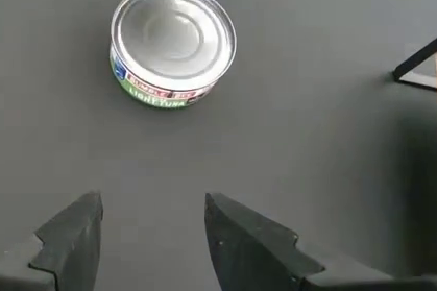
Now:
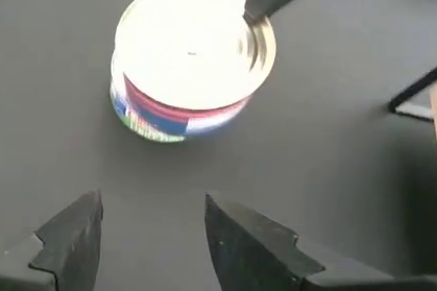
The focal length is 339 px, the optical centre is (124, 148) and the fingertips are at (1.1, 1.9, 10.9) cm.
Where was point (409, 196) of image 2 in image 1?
[410, 170]
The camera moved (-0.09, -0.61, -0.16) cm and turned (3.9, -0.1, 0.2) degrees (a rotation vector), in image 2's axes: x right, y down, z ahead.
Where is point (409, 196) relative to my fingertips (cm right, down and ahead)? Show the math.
Same point in image 1: (410, 170)
Lens distortion: small
With the camera's turn undone = (410, 170) rotated by (-3.9, 0.1, -0.2) degrees = (413, 192)
Shift in x = 413 − 409 = 4 px, too small to triangulate
Estimated depth ≈ 24.8 cm
Right of the camera ≈ 21.1 cm
Down from the camera ≈ 3.5 cm
Offset = (right, down, depth) − fingertips = (21.1, 3.5, 24.8) − (1.1, 1.9, 10.9) = (20.0, 1.6, 13.9) cm
Between the fingers? no
